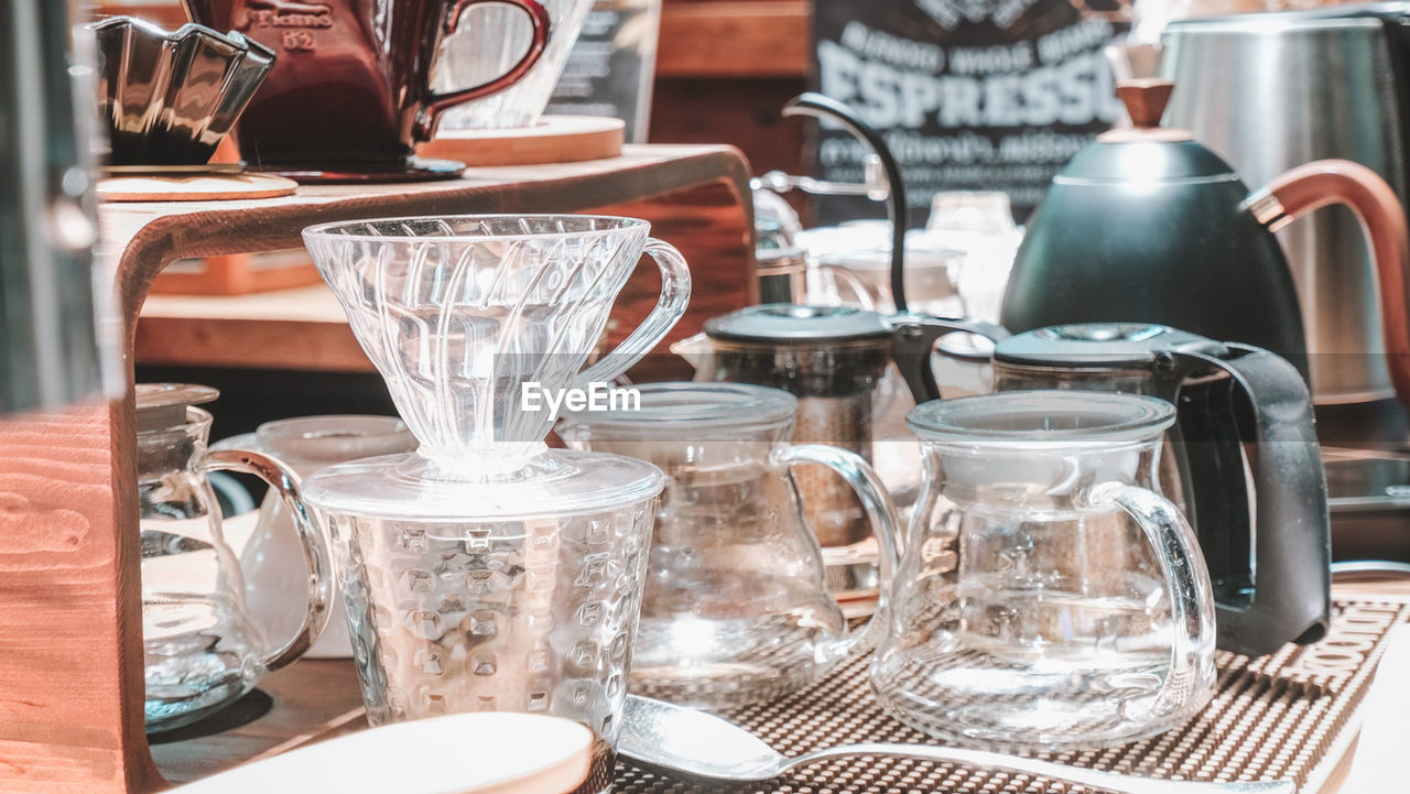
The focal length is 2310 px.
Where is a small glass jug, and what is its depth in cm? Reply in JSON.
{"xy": [1047, 577], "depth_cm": 80.6}
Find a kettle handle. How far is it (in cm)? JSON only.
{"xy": [1273, 506], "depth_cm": 84.2}
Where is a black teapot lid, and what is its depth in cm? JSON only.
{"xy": [1096, 346], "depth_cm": 86.0}
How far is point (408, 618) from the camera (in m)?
0.730
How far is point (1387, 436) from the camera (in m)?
1.112
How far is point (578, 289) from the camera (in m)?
0.725
